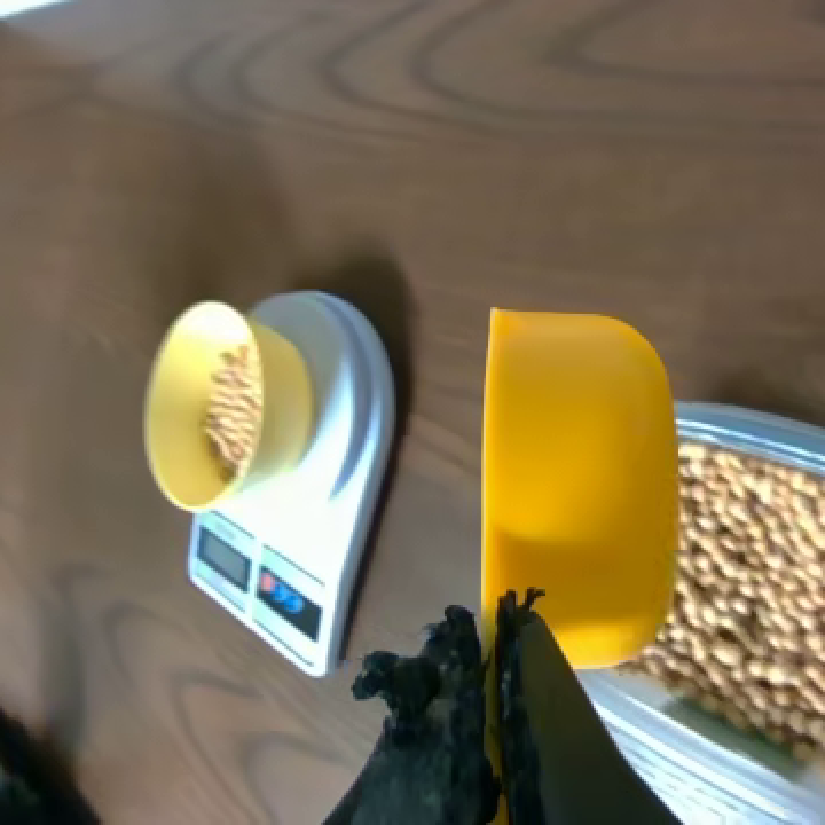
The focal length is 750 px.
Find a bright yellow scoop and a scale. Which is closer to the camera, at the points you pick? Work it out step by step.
Bright yellow scoop: pixel (576, 409), depth: about 11.6 cm
Scale: pixel (276, 551), depth: about 46.7 cm
Depths: 11.6 < 46.7
Closer to the camera: bright yellow scoop
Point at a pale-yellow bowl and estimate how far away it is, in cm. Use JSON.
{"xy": [209, 331], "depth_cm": 45.0}
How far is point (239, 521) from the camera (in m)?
0.493
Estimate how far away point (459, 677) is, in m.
0.080
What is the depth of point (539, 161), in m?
0.397
